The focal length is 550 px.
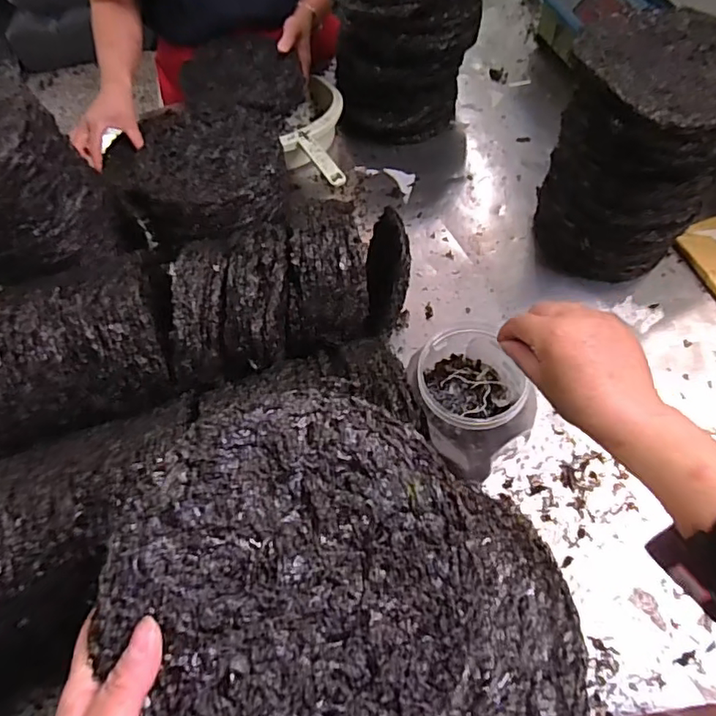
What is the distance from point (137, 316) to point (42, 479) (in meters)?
0.181

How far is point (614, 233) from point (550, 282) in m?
0.131

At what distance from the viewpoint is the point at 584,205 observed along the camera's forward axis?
687mm

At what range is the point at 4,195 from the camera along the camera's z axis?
602mm

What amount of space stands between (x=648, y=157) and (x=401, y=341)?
0.384 meters

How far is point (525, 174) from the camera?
88.6 centimetres

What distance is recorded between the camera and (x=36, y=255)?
2.303 feet

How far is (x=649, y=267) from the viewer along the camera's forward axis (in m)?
0.793

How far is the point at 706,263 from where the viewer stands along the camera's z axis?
0.790 m

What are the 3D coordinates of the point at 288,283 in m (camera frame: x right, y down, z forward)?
(-0.079, -0.090, 0.630)

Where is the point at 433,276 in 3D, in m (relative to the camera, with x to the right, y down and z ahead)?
(0.117, -0.131, 0.829)

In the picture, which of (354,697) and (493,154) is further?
(493,154)

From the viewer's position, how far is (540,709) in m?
0.331

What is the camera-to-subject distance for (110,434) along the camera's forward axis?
58.1 centimetres

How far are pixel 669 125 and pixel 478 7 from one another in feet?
1.310

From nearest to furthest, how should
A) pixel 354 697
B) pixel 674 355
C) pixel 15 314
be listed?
pixel 354 697 < pixel 15 314 < pixel 674 355

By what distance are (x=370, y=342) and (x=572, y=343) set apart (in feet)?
0.873

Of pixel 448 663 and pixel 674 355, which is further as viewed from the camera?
pixel 674 355

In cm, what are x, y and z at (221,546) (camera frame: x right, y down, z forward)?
(-7.0, 9.5, 29.9)

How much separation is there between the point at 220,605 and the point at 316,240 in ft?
1.385

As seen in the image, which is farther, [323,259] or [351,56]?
[351,56]

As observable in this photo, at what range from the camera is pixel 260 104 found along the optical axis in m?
0.827

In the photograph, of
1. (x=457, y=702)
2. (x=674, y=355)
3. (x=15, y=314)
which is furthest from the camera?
(x=674, y=355)
